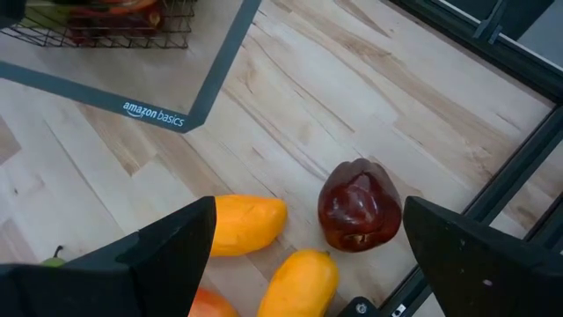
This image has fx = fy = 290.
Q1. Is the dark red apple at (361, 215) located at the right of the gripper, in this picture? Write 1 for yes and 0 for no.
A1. 1

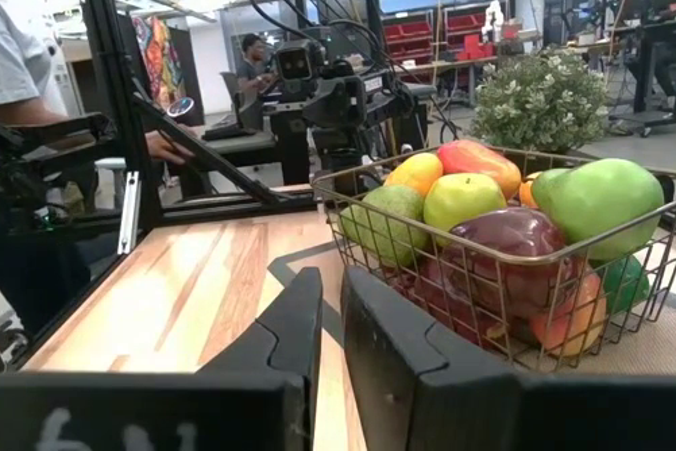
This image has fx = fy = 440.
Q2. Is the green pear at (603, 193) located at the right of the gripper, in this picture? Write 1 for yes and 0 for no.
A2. 1

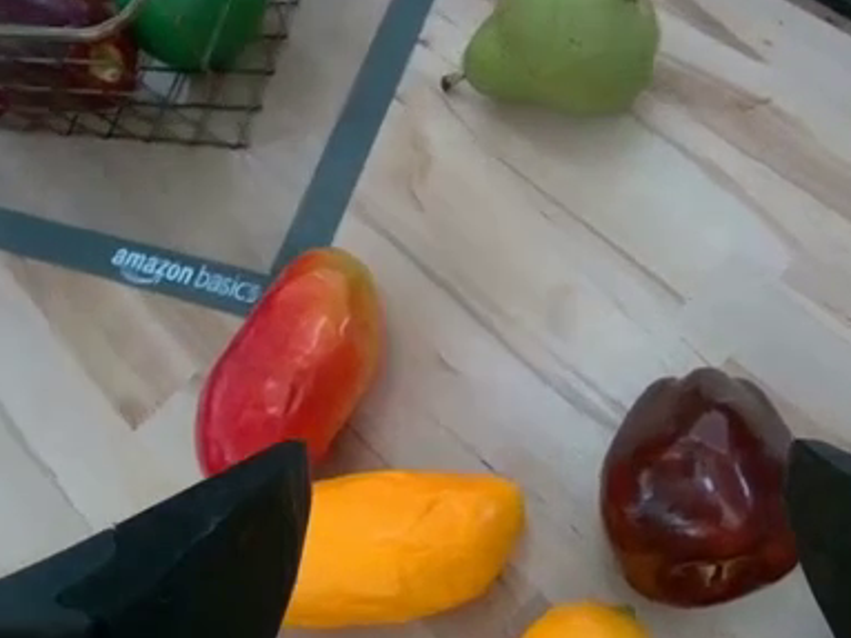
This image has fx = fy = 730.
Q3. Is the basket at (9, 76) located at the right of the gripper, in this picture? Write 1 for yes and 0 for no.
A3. 0

